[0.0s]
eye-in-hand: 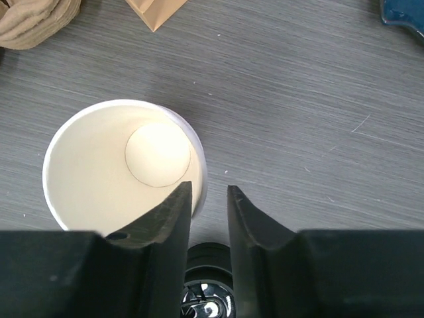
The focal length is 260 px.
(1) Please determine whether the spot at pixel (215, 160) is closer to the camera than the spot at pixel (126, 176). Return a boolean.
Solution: False
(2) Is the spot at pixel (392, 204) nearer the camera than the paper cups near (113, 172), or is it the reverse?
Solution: The paper cups near (113, 172)
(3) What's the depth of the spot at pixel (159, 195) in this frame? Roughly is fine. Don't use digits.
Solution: Two hundred thirteen millimetres
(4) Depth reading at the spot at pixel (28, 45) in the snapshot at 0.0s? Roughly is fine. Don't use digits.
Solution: Two hundred forty millimetres
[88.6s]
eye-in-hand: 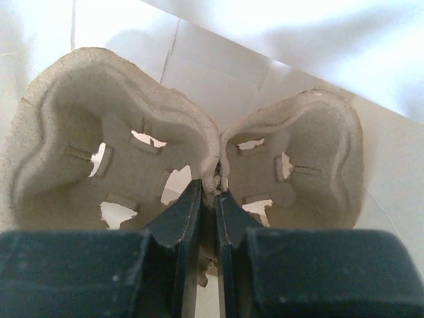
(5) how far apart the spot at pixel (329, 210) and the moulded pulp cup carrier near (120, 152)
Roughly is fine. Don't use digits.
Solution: One hundred twenty-five millimetres
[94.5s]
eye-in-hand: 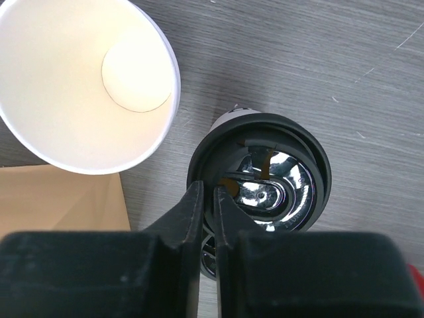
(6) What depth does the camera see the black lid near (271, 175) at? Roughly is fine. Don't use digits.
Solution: One hundred forty-five millimetres
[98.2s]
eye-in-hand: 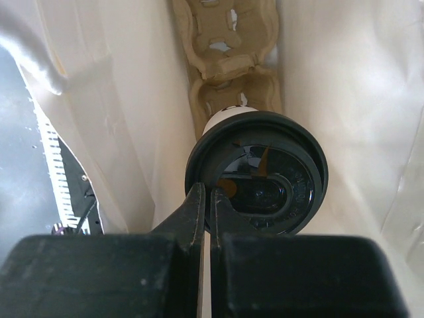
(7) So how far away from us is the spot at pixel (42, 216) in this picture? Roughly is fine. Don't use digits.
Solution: Four hundred fifteen millimetres
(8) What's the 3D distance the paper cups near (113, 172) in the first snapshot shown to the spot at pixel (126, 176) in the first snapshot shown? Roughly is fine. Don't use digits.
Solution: Sixteen millimetres
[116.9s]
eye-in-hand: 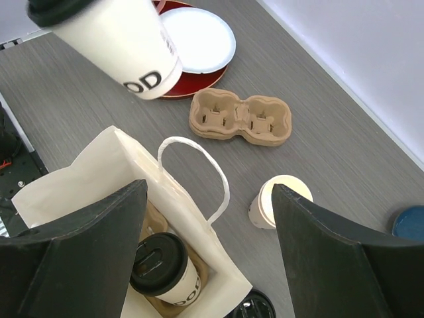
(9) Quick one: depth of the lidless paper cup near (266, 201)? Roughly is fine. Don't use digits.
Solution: Four hundred fourteen millimetres
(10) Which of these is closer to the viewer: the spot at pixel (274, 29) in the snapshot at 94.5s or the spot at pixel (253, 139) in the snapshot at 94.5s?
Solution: The spot at pixel (253, 139) in the snapshot at 94.5s
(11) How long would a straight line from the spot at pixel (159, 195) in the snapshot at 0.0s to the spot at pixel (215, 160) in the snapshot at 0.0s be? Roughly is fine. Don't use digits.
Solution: One hundred six millimetres
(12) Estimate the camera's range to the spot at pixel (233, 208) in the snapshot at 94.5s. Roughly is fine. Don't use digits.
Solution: One hundred one millimetres
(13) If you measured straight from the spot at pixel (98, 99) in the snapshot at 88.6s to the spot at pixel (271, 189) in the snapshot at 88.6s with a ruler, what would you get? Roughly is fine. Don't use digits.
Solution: One hundred seven millimetres
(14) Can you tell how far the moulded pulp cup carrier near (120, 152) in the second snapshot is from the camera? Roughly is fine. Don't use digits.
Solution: One hundred forty-eight millimetres
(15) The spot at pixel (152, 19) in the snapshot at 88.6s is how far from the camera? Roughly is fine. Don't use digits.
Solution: One hundred seventy-five millimetres
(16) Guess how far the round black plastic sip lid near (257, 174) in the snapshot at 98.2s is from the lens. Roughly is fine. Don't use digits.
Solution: One hundred forty-five millimetres
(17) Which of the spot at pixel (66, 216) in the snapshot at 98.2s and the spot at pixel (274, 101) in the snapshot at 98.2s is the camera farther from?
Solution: The spot at pixel (66, 216) in the snapshot at 98.2s
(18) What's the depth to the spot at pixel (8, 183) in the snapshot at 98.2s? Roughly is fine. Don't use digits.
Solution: Three hundred eighty-six millimetres
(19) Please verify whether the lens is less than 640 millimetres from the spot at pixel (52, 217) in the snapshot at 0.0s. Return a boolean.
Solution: True
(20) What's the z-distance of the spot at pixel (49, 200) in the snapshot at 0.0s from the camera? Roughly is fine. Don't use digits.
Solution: One hundred thirty-nine millimetres
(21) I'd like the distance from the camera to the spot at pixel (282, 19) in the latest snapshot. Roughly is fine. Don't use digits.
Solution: Seven hundred fifty-six millimetres
